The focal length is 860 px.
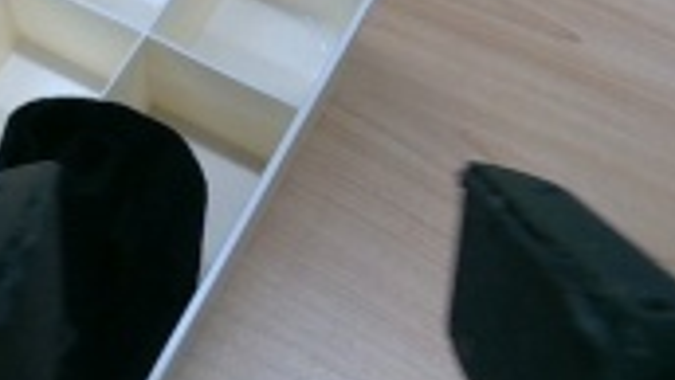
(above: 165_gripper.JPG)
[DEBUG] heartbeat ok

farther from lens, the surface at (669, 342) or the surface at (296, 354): The surface at (296, 354).
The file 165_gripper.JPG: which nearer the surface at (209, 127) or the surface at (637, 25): The surface at (209, 127).
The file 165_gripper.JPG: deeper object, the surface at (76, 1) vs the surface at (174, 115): The surface at (174, 115).
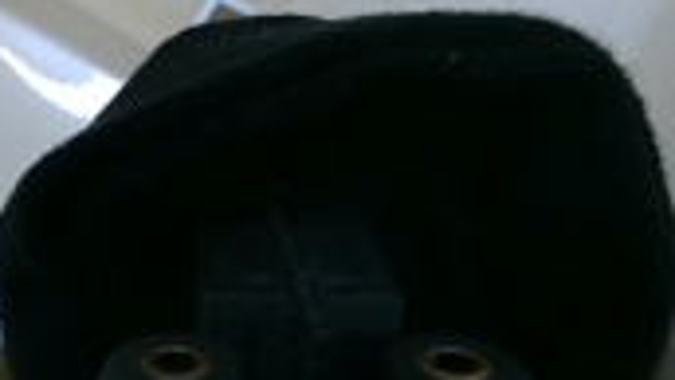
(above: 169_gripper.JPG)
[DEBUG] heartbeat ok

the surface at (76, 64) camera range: 141 mm.
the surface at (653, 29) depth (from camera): 151 mm.
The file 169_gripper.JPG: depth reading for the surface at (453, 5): 149 mm.
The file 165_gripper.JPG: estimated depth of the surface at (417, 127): 317 mm.
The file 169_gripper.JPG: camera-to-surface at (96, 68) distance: 141 mm.
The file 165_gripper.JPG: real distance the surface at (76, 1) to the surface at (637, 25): 212 mm.
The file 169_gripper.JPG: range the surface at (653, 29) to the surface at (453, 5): 32 mm.
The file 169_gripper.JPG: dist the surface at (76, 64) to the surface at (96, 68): 4 mm.
